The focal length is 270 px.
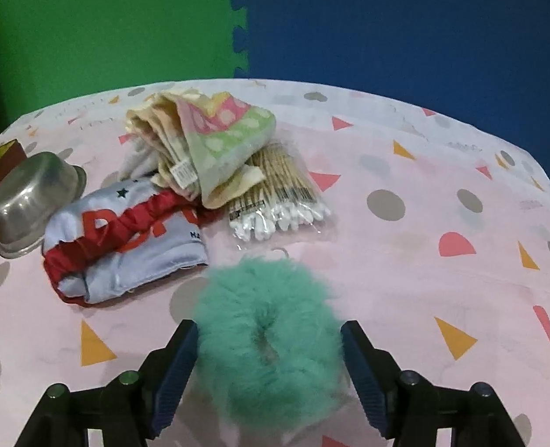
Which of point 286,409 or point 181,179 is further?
point 181,179

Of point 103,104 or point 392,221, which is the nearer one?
point 392,221

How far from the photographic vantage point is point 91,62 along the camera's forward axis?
0.363 meters

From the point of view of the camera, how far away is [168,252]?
0.145m

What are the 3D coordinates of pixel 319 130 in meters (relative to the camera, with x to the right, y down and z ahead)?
(0.046, -0.097, 0.266)

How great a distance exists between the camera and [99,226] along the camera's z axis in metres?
0.144

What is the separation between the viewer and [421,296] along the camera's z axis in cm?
14.5

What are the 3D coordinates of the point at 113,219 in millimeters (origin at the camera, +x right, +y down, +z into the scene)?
(-103, -5, 150)

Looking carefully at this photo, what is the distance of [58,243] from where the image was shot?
0.397 ft

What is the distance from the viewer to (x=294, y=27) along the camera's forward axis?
1.023 ft

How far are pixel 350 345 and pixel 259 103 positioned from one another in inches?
11.50

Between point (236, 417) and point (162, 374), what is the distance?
4.0 cm

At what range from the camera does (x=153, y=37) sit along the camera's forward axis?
0.335m

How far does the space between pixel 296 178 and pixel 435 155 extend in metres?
0.183

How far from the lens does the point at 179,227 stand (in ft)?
0.507

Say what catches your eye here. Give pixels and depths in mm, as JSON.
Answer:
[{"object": "folded towel", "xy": [204, 142], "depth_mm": 156}, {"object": "fluffy teal scrunchie", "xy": [269, 335], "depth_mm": 104}]

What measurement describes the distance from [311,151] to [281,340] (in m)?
0.181
